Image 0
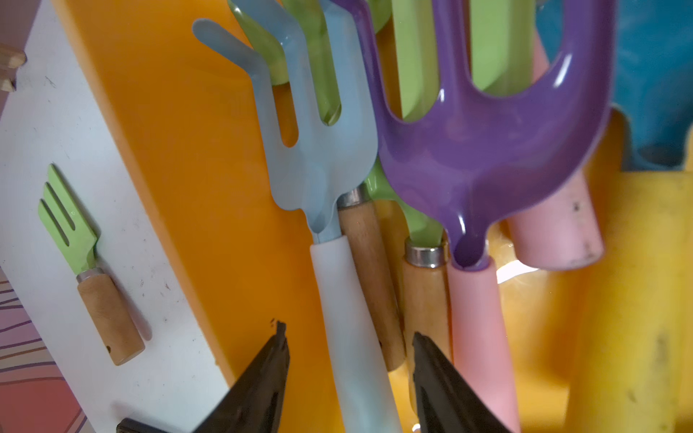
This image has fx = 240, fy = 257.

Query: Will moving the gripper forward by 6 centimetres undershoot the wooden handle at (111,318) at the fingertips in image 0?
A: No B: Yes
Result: B: Yes
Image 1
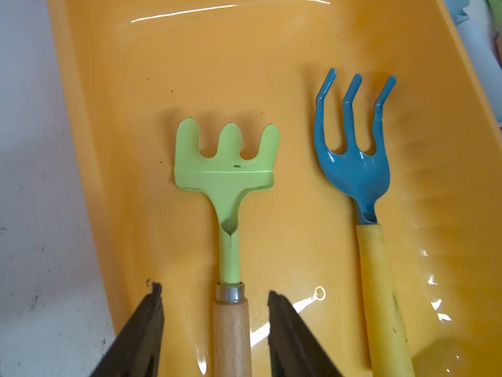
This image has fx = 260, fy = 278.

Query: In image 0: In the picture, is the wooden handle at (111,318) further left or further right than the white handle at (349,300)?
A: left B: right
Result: A: left
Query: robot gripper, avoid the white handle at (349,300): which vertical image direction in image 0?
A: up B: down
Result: B: down
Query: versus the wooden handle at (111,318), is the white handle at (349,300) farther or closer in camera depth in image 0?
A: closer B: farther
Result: A: closer
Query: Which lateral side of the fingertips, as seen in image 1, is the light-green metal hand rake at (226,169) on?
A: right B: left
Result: A: right
